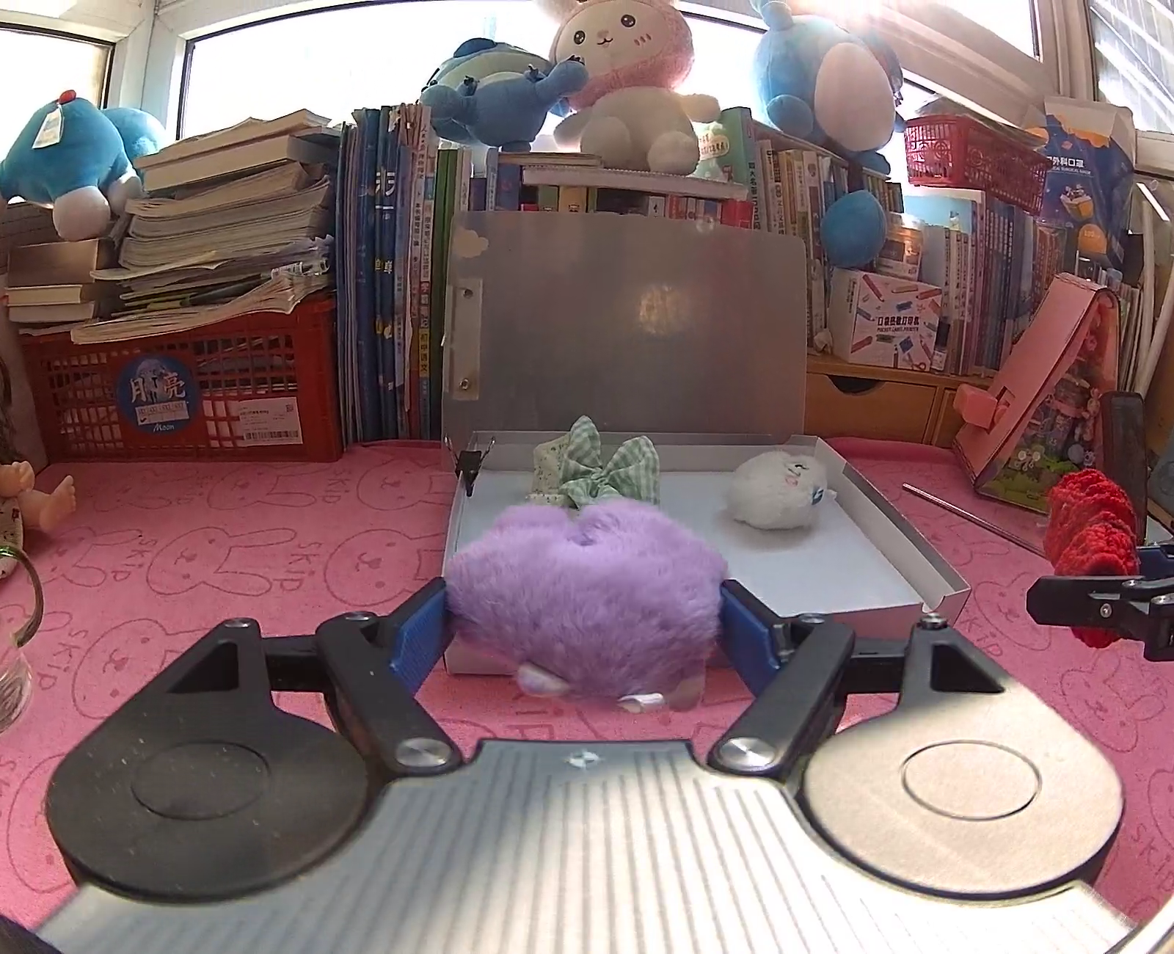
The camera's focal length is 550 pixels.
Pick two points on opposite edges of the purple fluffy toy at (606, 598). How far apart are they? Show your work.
True span ~ 6.8 cm
Endpoints: (445, 580), (719, 611)
Apparent span = sqrt((719 - 445)**2 + (611 - 580)**2) = 276 px
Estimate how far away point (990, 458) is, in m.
0.430
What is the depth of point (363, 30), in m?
0.477
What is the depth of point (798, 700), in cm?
7.2
